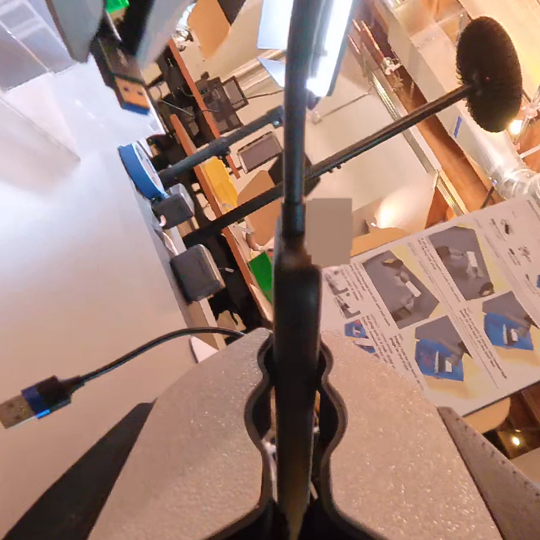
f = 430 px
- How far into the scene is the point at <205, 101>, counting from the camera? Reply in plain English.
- Along the camera's viewing axis, the point at <205, 101> is 2.619 m out.
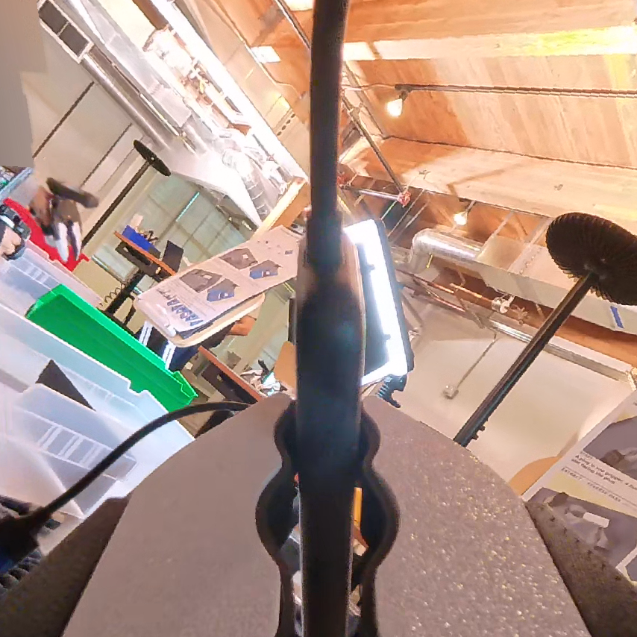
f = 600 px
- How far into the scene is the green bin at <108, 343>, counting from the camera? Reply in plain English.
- Along the camera's viewing axis, the green bin at <108, 343> is 1.024 m out.
